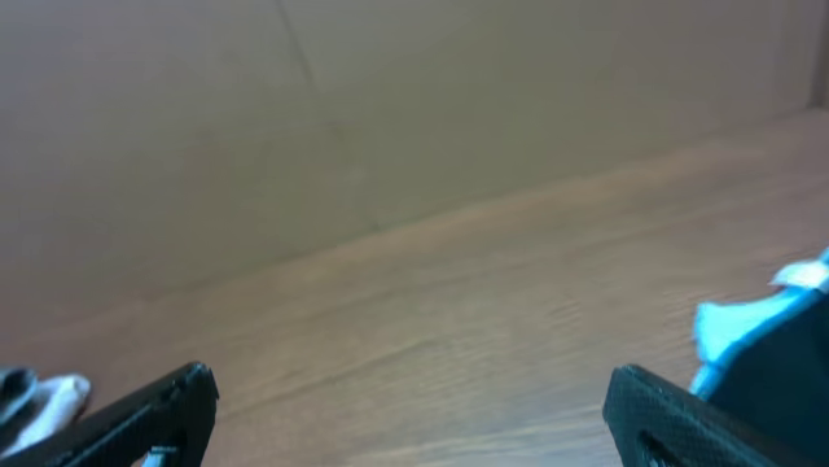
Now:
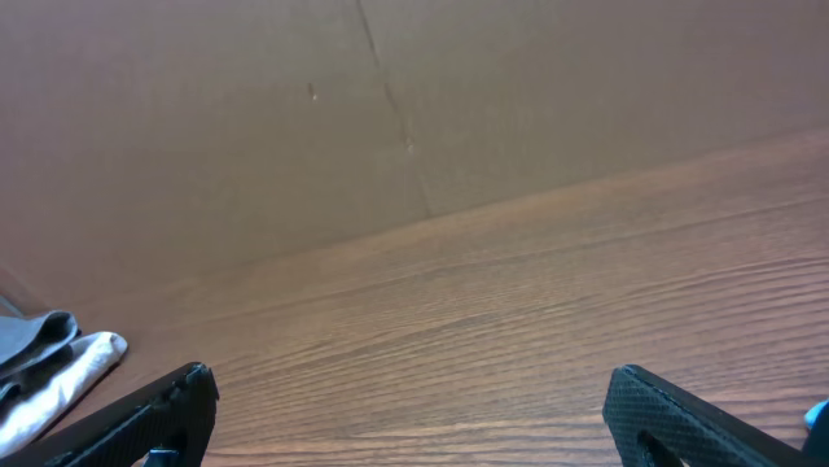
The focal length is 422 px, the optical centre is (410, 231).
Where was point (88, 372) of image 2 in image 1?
[57, 419]
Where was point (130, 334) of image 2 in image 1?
[89, 375]
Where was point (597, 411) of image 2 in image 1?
[532, 425]
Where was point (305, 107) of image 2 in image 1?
[249, 138]
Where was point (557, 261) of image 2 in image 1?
[495, 280]
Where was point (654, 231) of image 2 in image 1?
[572, 249]
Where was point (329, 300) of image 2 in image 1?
[293, 325]
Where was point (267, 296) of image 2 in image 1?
[229, 322]
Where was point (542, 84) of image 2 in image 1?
[474, 113]
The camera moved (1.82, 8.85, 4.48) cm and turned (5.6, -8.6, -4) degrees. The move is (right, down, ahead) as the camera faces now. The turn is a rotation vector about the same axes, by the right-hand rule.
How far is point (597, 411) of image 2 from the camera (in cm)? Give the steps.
Same point in image 1: (532, 425)
Lens distortion: small
With the camera's turn undone = (532, 425) rotated by (-5.6, 8.6, 4) degrees = (596, 502)
Disparity in y = 502 - 411 = 91 px
Pixels from centre = 502 - 231 = 271 px
Depth = (focal length * move down - pixels from centre * move ahead) / disparity = (422 * 8.85 - 271 * 4.48) / 91 = (3734.7 - 1214.08) / 91 = 2520.62 / 91 = 27.7 cm
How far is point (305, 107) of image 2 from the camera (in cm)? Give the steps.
Same point in image 1: (249, 138)
Lens distortion: small
With the camera's turn undone = (249, 138) rotated by (-5.6, 8.6, 4) degrees = (325, 175)
Disparity in y = 175 - 107 = 68 px
Pixels from centre = 175 - 231 = -56 px
Depth = (focal length * move down - pixels from centre * move ahead) / disparity = (422 * 8.85 - (-56) * 4.48) / 68 = (3734.7 - (-250.88)) / 68 = 3985.58 / 68 = 58.6 cm
